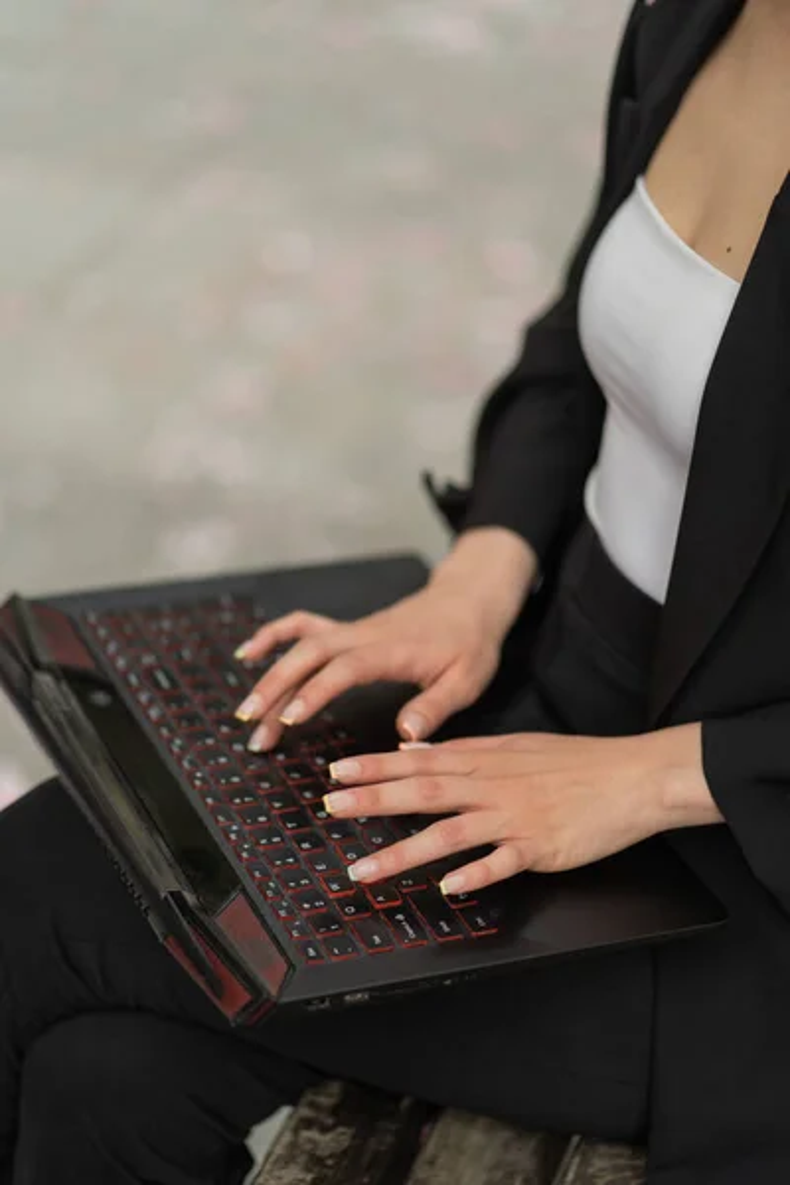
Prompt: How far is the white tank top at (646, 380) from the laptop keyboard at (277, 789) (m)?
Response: 0.31 metres

